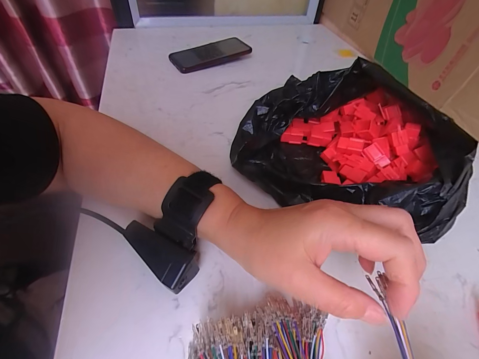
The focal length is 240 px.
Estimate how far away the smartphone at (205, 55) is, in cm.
50.1
